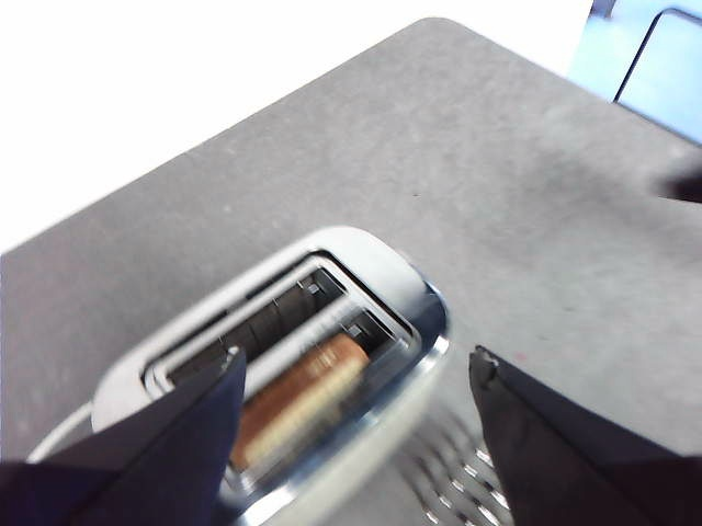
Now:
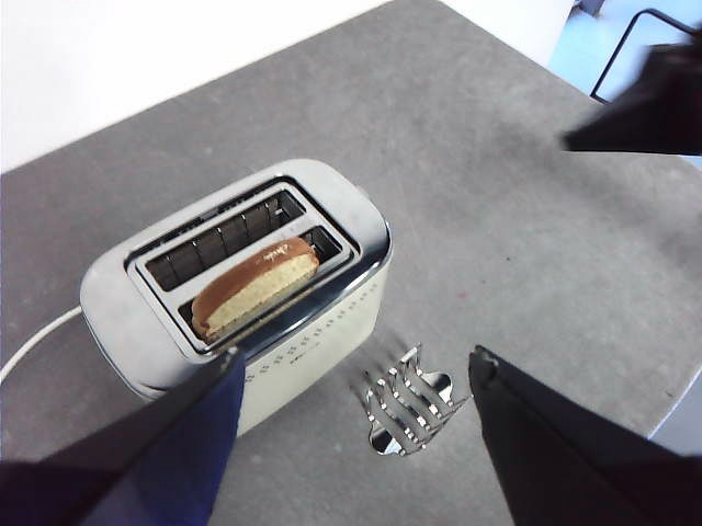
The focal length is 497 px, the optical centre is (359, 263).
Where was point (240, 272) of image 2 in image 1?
[282, 394]
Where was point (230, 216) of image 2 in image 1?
[261, 305]
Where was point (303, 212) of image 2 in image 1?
[343, 291]
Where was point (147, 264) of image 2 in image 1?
[167, 374]
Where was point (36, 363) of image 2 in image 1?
hidden
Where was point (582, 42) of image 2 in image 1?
[597, 46]
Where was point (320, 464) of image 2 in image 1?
out of view
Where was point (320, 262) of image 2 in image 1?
[368, 354]
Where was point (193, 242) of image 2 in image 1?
[220, 341]
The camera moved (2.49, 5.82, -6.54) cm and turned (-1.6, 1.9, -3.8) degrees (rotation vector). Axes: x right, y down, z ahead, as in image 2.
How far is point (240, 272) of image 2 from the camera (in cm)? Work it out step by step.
Same point in image 1: (282, 394)
Lens distortion: small
Corrected for the turn = (282, 394) rotated by (1.6, -1.9, 3.8) degrees = (258, 374)
Parallax in y = 374 - 272 = 102 px
Pixels from centre = 374 - 263 = 111 px
Depth = (focal length * move down - pixels from centre * move ahead) / parallax = (497 * 5.82 - 111 * (-6.54)) / 102 = (2892.54 - (-725.94)) / 102 = 3618.48 / 102 = 35.5 cm
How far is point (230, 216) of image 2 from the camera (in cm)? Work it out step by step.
Same point in image 1: (261, 305)
Lens distortion: small
Corrected for the turn = (261, 305) rotated by (1.6, -1.9, 3.8) degrees = (242, 284)
Parallax in y = 284 - 216 = 68 px
Pixels from centre = 284 - 263 = 21 px
Depth = (focal length * move down - pixels from centre * move ahead) / parallax = (497 * 5.82 - 21 * (-6.54)) / 68 = (2892.54 - (-137.34)) / 68 = 3029.88 / 68 = 44.6 cm
